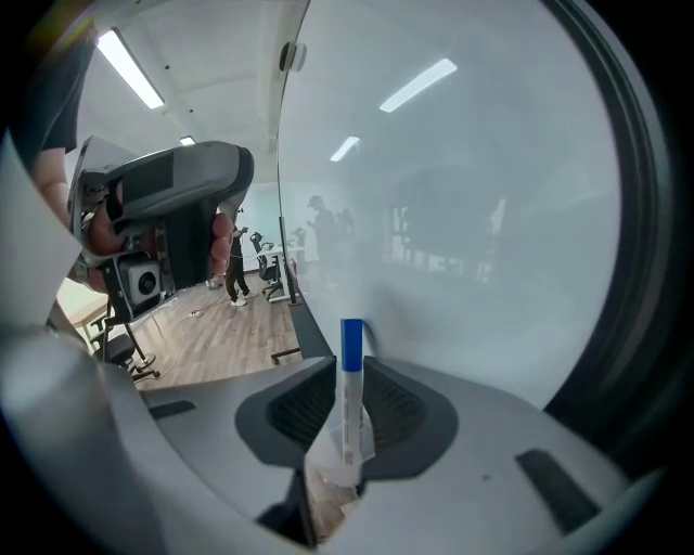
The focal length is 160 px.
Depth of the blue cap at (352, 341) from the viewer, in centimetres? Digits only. 10.7
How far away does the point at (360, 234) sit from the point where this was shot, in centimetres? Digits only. 13.8
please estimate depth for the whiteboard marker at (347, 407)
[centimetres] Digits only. 10.3
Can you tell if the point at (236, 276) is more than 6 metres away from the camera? no
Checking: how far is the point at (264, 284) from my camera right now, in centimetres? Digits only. 313.1
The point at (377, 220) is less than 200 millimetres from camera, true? yes
